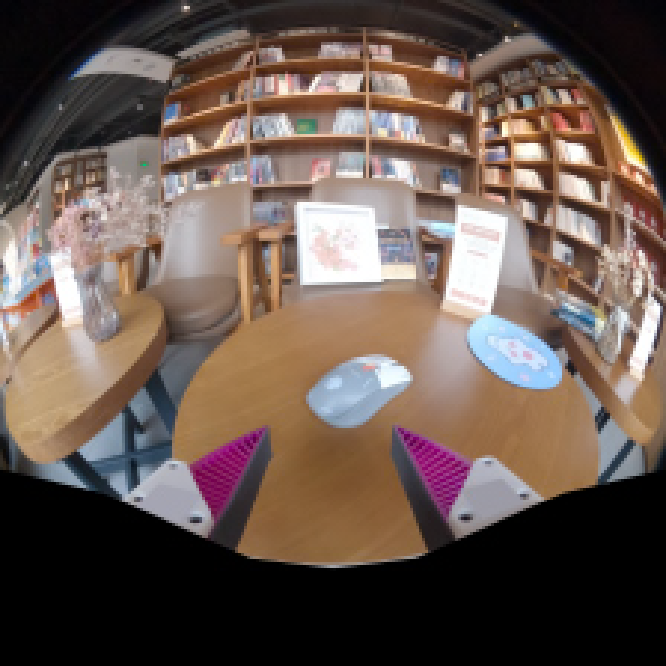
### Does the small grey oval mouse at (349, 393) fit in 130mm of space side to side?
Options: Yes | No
Yes

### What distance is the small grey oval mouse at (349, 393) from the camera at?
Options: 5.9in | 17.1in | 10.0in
10.0in

